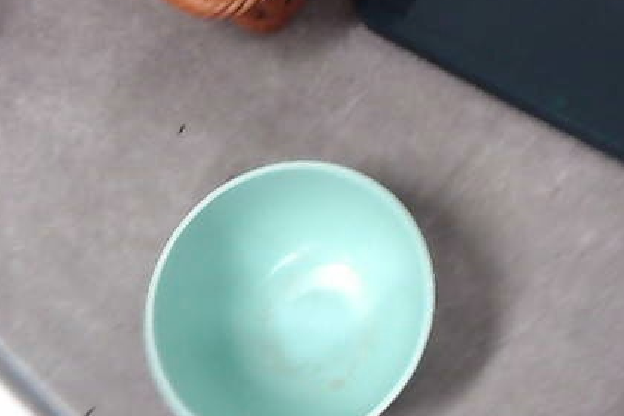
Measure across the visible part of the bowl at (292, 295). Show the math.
Actual size ~ 12.2 cm
Edge pixels: (145, 332), (434, 282)
Size in pixels = sqrt((434 - 145)**2 + (332 - 282)**2) = 293 px
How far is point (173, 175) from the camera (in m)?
0.36
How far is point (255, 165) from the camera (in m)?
0.35
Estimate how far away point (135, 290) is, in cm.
35.2
